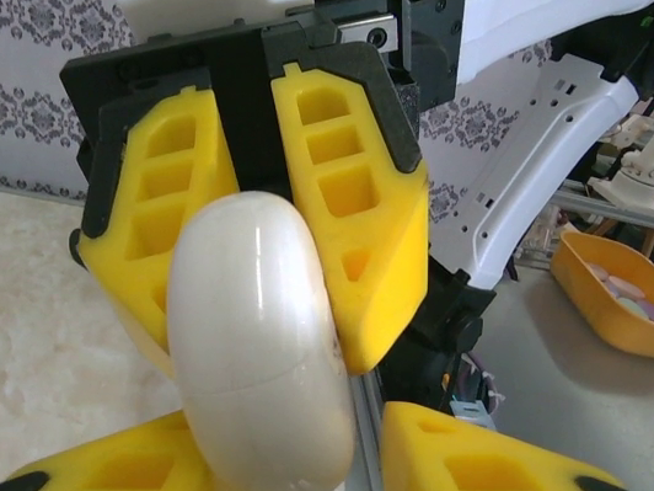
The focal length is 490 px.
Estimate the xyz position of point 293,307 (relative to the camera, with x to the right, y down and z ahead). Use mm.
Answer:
(-4, 8, 63)

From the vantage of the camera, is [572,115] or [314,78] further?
[572,115]

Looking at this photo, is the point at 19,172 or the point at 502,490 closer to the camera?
the point at 502,490

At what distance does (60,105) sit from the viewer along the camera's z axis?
63.2cm

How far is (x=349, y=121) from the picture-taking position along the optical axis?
101 mm

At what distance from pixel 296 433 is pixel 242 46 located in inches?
3.76

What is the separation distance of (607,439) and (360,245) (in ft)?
1.885

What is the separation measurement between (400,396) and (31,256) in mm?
419

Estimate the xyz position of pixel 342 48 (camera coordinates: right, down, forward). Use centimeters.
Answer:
(0.3, -4.6, 11.2)

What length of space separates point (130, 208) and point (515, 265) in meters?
0.821

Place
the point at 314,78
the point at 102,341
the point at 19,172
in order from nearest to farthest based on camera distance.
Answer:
the point at 314,78, the point at 102,341, the point at 19,172

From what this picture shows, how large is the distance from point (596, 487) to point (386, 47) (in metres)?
0.119

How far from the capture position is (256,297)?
61 mm

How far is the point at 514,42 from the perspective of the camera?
282 mm

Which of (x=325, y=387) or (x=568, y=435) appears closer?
(x=325, y=387)

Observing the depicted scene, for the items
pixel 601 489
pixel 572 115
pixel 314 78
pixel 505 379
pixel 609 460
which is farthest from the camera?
pixel 505 379

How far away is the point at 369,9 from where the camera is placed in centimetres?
14.0

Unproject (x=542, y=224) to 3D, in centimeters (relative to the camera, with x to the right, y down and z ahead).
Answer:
(37.2, -3.6, 84.8)

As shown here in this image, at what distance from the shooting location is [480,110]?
0.704 meters

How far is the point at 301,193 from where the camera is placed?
93 millimetres

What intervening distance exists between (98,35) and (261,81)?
0.583 metres

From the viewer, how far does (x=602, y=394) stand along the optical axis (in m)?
0.596

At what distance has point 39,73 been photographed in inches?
23.89
